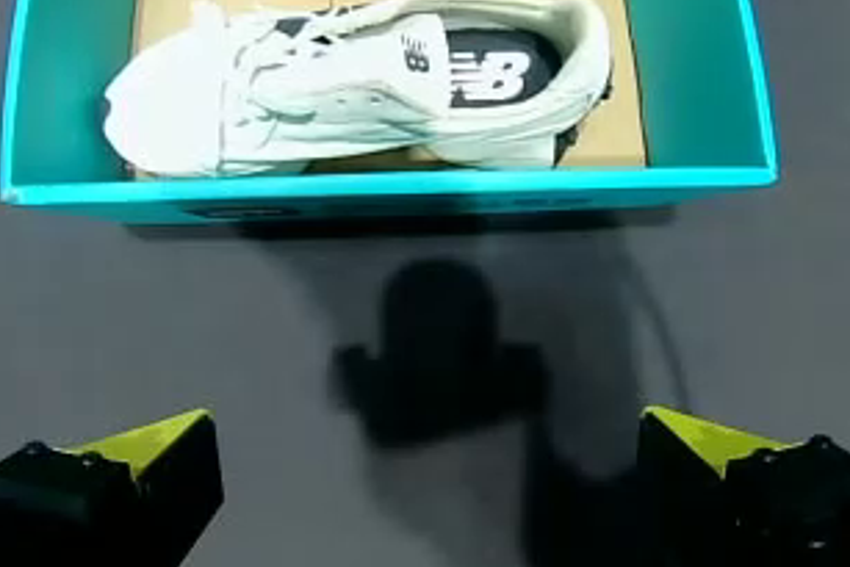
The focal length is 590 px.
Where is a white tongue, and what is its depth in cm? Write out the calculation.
Position in the image: (400, 59)
Edges: (297, 64), (447, 64)
Size in the image = 447 - 297 = 150 px
True size: about 7.4 cm
Depth = focal length * true size / size in the image = 590 * 7.4 / 150 = 29.1 cm
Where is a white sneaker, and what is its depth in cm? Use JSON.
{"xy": [480, 78], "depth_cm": 33.2}
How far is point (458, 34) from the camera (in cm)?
32.8
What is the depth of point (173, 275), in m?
0.356
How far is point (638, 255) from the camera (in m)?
0.382
